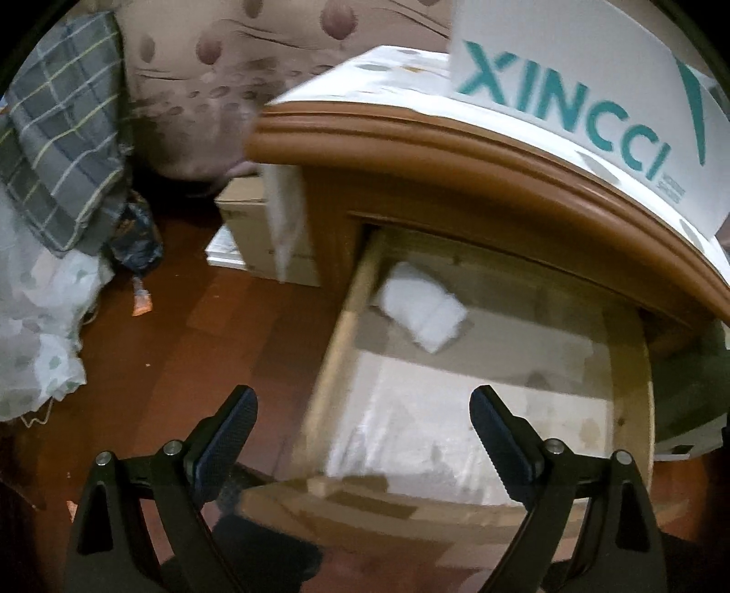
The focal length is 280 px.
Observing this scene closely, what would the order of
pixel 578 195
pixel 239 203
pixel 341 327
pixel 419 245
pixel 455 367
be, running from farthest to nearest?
pixel 239 203
pixel 419 245
pixel 455 367
pixel 341 327
pixel 578 195

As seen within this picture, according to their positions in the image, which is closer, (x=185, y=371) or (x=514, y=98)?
(x=514, y=98)

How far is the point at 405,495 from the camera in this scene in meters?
0.211

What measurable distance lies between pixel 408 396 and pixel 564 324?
23.5 cm

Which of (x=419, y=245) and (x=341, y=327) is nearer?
(x=341, y=327)

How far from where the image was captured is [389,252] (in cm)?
34.4

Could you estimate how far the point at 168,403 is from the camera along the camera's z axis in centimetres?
48.6

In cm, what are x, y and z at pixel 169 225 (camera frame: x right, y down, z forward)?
(-69.3, -30.5, 79.4)

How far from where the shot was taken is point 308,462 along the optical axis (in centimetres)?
17.5

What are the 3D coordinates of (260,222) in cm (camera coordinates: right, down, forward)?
(-19.8, -16.9, 49.2)

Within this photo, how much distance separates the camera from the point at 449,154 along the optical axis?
11.2 centimetres

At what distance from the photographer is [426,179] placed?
0.124 m

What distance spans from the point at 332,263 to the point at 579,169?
8.20 inches

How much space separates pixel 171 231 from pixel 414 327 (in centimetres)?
91.7

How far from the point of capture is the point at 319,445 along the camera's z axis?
0.195 metres

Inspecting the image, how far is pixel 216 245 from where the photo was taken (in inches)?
26.25

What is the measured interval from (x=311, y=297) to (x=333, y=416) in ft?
1.412

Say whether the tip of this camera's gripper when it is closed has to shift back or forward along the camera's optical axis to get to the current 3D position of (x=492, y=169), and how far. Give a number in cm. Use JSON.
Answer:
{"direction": "back", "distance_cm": 2.1}

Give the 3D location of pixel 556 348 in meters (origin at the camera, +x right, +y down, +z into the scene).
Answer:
(0.238, 0.046, 0.288)

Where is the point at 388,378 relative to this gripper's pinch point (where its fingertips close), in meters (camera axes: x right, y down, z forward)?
(0.024, 0.032, 0.142)

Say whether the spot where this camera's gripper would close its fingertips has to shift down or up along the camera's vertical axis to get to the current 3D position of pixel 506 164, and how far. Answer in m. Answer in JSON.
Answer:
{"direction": "up", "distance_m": 0.103}

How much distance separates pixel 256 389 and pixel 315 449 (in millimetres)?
382

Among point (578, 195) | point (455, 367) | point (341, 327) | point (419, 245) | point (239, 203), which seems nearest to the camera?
point (578, 195)

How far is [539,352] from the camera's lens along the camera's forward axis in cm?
28.6

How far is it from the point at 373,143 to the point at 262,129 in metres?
0.065

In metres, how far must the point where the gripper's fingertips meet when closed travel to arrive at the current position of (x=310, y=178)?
0.137

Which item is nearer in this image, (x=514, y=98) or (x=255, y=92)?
(x=514, y=98)
